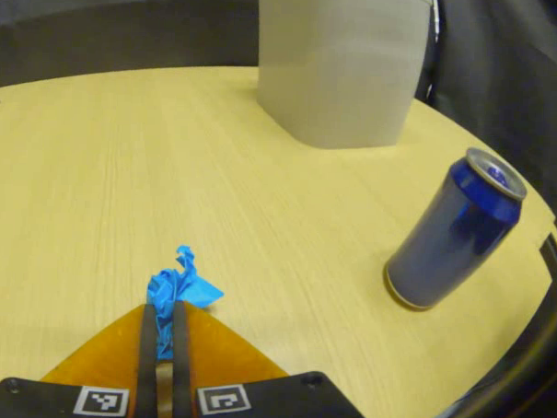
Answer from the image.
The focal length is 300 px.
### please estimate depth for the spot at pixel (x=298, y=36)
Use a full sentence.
The z-distance from the camera to the spot at pixel (x=298, y=36) is 29.0 cm.

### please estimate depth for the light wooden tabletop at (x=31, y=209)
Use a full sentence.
The z-distance from the camera to the light wooden tabletop at (x=31, y=209) is 18.5 cm.

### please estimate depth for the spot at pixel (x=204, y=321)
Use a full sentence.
The z-distance from the camera to the spot at pixel (x=204, y=321) is 12.2 cm.

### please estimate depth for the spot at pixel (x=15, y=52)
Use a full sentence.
The z-distance from the camera to the spot at pixel (x=15, y=52) is 38.1 cm.

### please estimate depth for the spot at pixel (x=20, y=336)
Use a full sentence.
The z-distance from the camera to the spot at pixel (x=20, y=336) is 11.1 cm.

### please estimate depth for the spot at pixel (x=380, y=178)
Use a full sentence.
The z-distance from the camera to the spot at pixel (x=380, y=178) is 34.4 cm.

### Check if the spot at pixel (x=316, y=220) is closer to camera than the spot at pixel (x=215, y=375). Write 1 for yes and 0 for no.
0

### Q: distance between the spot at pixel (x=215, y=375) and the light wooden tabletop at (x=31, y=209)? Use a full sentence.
The direct distance between the spot at pixel (x=215, y=375) and the light wooden tabletop at (x=31, y=209) works out to 22.4 cm.

